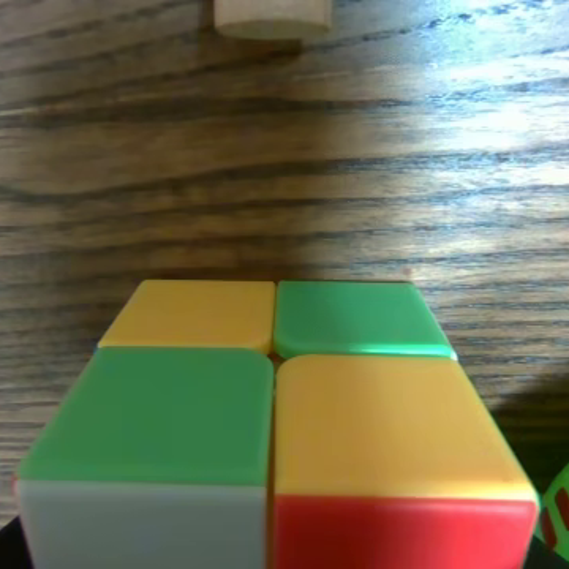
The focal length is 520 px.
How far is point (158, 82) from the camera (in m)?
0.08
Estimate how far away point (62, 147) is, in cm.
8.6
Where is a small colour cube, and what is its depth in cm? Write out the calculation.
Location: (405, 495)
Edge pixels: (275, 462), (517, 462)
Apparent size = 517 − 275 = 242 px
True size ≈ 2.4 cm
Depth = focal length × true size ÷ apparent size = 520 × 2.4 ÷ 242 = 5.2 cm
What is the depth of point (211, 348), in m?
0.07
